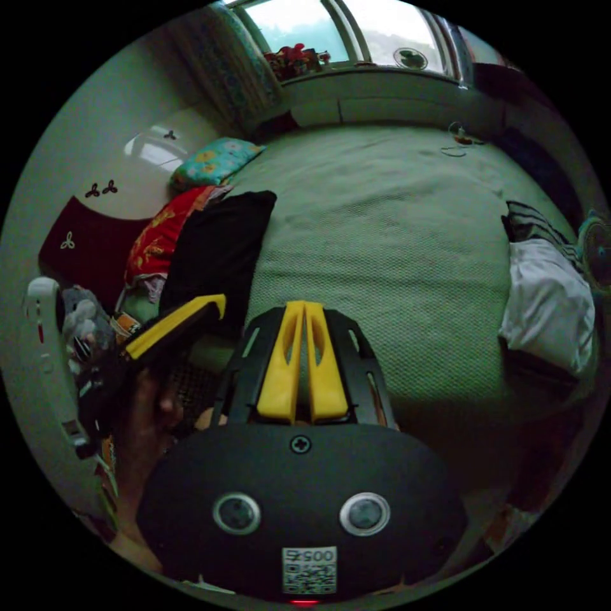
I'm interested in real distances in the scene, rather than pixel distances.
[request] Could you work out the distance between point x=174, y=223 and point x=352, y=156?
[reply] Looks like 87.0cm.
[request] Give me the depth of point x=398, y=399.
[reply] Around 27.8cm.
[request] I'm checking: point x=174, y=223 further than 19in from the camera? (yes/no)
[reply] Yes
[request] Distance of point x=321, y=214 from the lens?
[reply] Roughly 47.4cm from the viewpoint.
